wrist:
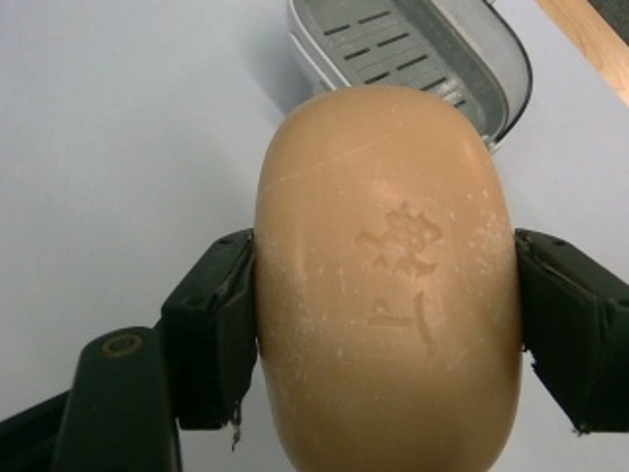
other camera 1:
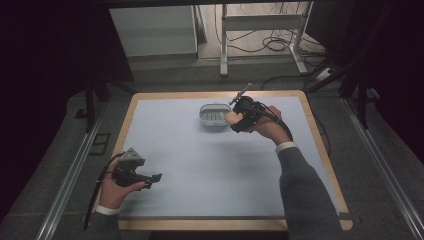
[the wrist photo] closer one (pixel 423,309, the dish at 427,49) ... pixel 423,309
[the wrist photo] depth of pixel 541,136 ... 25.3 centimetres
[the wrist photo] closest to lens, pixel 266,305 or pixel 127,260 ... pixel 266,305
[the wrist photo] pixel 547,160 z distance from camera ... 25.0 centimetres
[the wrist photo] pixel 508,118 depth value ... 20.6 centimetres
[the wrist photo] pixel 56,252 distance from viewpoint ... 21.6 centimetres
